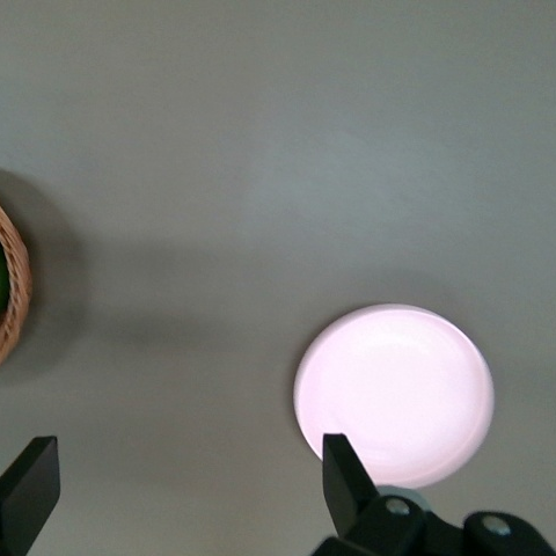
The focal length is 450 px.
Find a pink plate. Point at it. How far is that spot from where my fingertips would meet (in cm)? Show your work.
Where the fingertips would meet: pixel (191, 443), depth ≈ 16.4 cm
Pink plate: pixel (392, 377), depth ≈ 47.8 cm
Forward = object depth - fingertip depth = 47.8 - 16.4 = 31.4 cm
Right of the fingertips ≈ 19.4 cm
Down from the fingertips ≈ 4.4 cm
Straight-line distance = sqrt(forward^2 + right^2 + down^2) = sqrt(31.4^2 + 19.4^2 + 4.4^2) = 37.2 cm
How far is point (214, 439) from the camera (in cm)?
51.0
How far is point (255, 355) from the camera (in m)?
0.49
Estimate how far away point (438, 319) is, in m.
0.45
